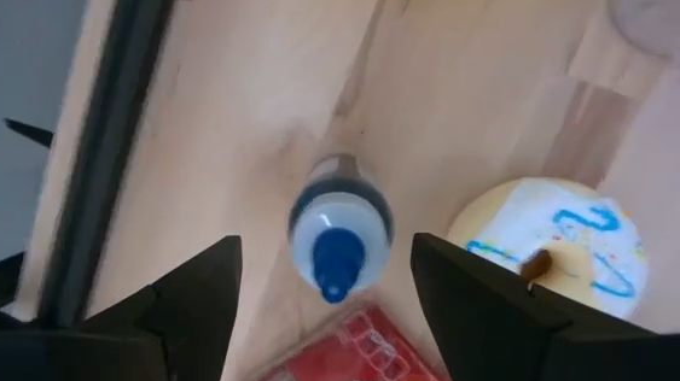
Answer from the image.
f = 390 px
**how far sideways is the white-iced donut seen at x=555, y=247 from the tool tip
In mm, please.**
103 millimetres to the right

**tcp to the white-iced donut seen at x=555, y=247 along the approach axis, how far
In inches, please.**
2.1 inches

